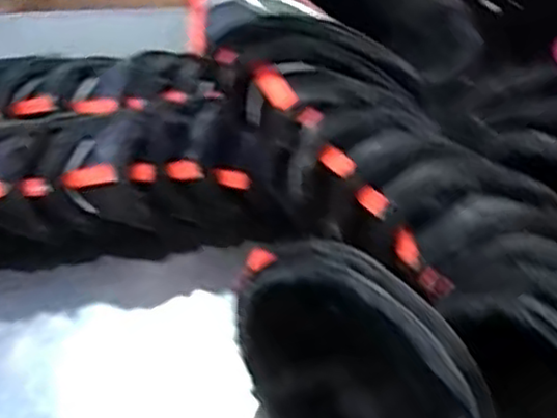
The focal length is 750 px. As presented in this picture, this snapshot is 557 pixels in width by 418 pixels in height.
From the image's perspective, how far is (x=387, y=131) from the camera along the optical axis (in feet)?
2.04

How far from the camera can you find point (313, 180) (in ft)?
2.07

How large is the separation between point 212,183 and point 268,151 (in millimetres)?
126

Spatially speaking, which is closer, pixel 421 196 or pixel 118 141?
pixel 421 196

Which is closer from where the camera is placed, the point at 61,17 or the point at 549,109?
the point at 549,109

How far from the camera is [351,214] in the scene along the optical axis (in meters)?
0.60

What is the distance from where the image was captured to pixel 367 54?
2.140ft

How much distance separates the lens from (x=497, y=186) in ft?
1.91

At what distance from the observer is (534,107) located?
0.68 meters

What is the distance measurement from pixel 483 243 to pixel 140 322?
1.090 ft

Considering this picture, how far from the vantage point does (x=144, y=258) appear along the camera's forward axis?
778 mm

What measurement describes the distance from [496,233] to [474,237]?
1.6 cm

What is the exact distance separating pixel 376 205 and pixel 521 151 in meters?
0.14

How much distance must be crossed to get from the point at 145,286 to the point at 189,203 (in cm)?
9.5

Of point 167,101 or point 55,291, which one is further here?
point 167,101

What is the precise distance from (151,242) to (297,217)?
0.697ft

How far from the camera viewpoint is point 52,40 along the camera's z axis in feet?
3.19

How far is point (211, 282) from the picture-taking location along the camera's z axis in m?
0.75

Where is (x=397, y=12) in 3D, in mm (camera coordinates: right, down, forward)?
(124, -204, 786)

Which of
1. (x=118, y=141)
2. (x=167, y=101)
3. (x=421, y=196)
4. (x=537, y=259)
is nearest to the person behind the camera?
(x=537, y=259)

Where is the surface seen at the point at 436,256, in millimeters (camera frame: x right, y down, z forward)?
(119, 36, 563)

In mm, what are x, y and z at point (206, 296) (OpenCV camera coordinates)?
(-72, 87, 749)

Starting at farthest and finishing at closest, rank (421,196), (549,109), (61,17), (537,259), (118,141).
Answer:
(61,17)
(118,141)
(549,109)
(421,196)
(537,259)
